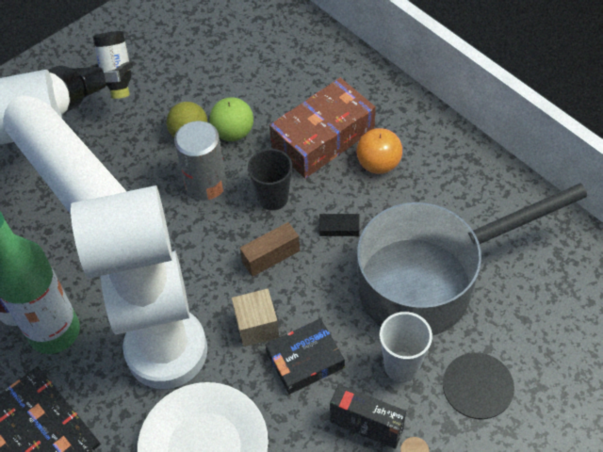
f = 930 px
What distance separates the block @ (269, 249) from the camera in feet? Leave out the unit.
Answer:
4.4
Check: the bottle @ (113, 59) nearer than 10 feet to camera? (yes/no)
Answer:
Yes.
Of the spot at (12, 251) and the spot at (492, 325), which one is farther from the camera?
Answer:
spot at (492, 325)
